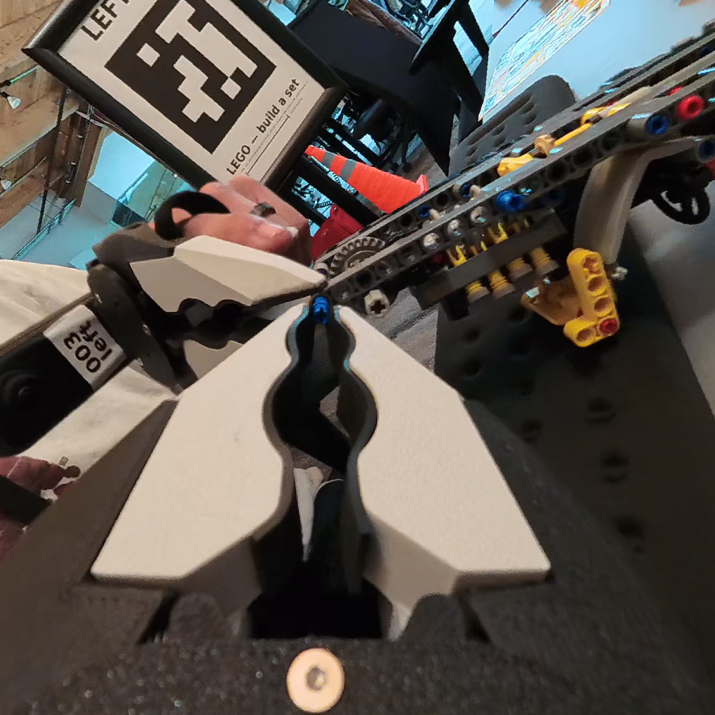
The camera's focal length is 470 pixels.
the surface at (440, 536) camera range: 7.0 centimeters
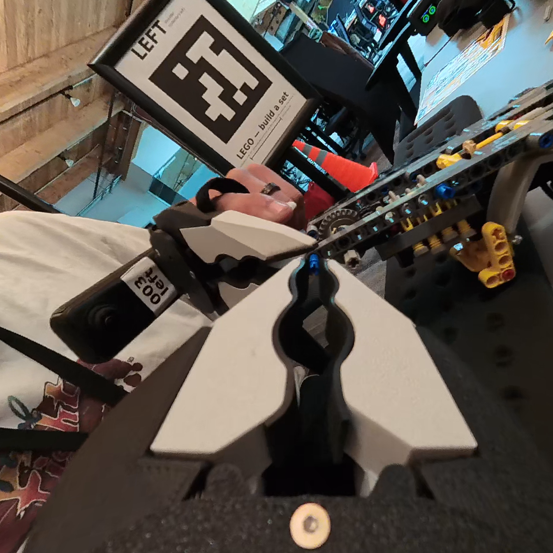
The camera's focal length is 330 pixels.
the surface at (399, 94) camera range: 108.7 centimeters
